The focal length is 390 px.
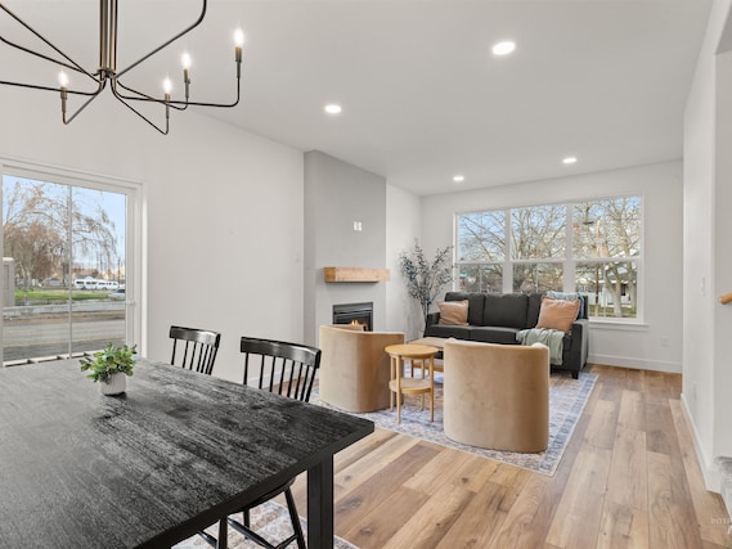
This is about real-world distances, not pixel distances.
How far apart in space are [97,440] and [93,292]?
7.82 feet

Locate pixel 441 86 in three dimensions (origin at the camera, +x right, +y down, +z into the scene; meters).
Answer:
(0.59, -1.46, 3.04)

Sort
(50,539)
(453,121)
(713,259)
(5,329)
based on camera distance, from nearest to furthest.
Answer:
(50,539)
(713,259)
(5,329)
(453,121)

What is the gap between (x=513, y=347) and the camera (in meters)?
2.59

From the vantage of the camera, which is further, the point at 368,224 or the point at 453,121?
the point at 368,224

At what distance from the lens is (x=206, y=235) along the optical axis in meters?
3.62

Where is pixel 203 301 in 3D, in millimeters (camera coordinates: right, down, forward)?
(-1505, 251, 3589)

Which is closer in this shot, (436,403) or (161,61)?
(161,61)

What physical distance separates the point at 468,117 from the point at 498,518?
3170 mm

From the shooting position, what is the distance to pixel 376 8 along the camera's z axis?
7.10 feet

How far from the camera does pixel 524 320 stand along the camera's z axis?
5.41m

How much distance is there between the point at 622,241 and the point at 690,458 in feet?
11.6

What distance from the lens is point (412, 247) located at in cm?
677

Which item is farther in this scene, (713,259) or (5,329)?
(5,329)

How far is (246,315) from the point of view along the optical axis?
13.0 ft

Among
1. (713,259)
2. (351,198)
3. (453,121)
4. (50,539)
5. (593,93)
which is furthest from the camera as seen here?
(351,198)

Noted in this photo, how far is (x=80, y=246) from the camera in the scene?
2910 millimetres

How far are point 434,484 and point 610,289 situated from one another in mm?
4474

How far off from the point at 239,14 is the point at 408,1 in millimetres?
955

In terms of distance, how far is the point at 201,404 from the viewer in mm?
1359

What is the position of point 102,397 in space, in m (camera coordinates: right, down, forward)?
(-0.96, 0.45, 1.41)

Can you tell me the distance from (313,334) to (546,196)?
3984 mm

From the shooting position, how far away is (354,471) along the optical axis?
2.37 metres
